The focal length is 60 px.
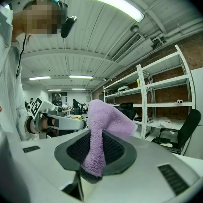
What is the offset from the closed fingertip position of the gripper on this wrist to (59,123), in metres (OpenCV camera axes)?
(-0.083, 0.002, 0.011)

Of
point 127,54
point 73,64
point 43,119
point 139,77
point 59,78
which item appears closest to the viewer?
point 43,119

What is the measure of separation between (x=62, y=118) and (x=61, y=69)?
3498mm

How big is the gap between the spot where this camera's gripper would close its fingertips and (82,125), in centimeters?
3.4

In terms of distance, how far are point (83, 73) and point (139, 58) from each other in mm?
2988

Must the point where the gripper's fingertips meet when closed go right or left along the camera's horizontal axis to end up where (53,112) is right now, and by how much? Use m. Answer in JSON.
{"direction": "left", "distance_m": 0.131}

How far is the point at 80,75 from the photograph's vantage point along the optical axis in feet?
9.189

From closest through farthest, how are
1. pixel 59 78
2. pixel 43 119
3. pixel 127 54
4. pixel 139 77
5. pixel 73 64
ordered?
pixel 43 119, pixel 139 77, pixel 127 54, pixel 73 64, pixel 59 78

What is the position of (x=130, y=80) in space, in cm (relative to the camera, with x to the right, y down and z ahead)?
(105.7, -76.0, 196.1)

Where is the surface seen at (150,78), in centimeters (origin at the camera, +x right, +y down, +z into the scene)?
(151.6, -69.3, 152.6)

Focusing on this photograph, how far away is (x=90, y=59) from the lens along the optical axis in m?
2.149

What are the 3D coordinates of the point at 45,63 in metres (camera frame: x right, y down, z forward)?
(-2.420, -1.671, 1.691)

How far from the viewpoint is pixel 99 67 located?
286.8 cm

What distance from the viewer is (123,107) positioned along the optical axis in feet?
3.767

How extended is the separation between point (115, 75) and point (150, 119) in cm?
265.3

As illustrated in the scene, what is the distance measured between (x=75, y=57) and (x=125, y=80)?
2146 mm

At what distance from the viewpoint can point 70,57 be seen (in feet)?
6.031

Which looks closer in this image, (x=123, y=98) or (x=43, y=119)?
(x=43, y=119)

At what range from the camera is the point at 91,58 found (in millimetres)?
2113

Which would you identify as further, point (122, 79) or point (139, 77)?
point (122, 79)

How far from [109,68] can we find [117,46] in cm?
144.1

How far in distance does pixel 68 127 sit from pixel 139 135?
1981 mm

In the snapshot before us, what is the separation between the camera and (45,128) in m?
0.120

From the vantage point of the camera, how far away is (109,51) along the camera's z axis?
1.546m

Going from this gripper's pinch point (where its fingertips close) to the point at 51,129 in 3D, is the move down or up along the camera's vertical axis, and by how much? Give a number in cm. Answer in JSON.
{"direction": "down", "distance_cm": 3.3}

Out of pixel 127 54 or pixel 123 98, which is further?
pixel 123 98

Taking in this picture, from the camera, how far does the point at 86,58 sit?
2.054 metres
